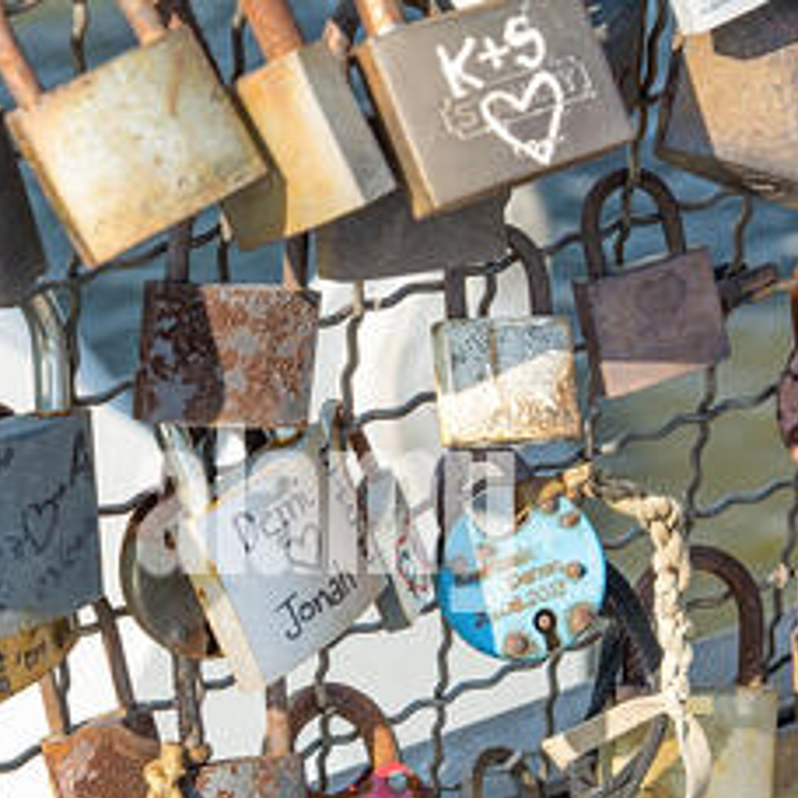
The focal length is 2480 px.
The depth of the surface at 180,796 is 57.9 cm.
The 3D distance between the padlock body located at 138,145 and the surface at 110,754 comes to 16.4 cm.
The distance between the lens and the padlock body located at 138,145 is 51.4 cm.
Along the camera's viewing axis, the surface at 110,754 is 60.8 cm out.
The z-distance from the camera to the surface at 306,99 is 53.0 cm.
